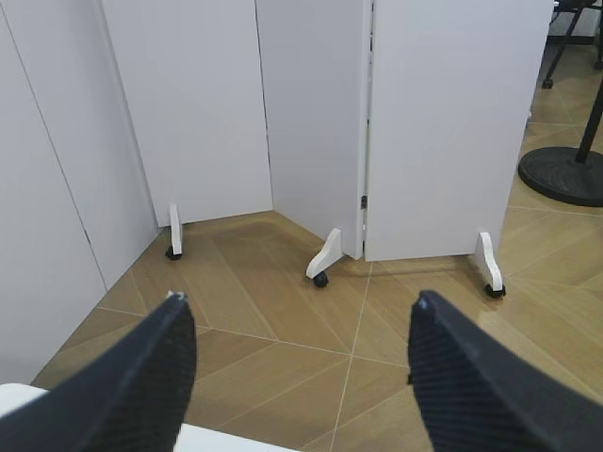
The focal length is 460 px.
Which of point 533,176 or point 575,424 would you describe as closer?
point 575,424

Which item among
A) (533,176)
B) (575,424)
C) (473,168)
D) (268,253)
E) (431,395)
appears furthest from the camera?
(533,176)

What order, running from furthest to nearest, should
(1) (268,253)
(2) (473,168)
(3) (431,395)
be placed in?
1. (1) (268,253)
2. (2) (473,168)
3. (3) (431,395)

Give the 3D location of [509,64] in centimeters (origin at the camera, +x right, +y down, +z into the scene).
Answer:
(46.6, -32.5, 105.6)

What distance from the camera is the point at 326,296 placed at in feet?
4.414

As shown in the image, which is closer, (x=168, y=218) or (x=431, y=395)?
(x=431, y=395)

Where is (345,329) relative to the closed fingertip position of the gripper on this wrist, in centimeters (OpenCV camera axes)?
(11.2, 30.0, 111.8)

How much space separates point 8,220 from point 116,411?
1.084m

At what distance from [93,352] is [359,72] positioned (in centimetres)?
96.1

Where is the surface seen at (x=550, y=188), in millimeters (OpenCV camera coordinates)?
(972, -75, 1836)

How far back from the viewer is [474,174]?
1.218 m

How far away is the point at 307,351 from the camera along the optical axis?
1.184 meters

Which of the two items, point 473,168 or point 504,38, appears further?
point 473,168

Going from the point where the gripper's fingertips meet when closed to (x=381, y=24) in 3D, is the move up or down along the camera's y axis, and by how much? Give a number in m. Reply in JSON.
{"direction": "up", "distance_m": 0.408}

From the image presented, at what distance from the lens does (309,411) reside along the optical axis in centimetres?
104.0

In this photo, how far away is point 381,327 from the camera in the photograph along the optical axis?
124.0cm

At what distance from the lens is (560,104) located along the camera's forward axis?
2.702m

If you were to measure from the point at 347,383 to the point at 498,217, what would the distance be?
2.063 feet

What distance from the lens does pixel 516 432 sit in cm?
6.6

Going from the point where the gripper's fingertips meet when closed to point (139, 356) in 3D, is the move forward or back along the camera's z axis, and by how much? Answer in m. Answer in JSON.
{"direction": "back", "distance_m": 0.035}

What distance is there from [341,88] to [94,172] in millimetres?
690

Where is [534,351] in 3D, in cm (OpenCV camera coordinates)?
(57.5, 35.9, 116.2)

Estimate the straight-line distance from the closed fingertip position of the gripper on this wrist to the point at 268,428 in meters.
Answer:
1.002

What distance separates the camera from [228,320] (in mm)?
1277

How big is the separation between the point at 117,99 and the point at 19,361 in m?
0.708

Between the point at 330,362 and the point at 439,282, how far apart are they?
1.436 ft

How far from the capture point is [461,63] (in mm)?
1042
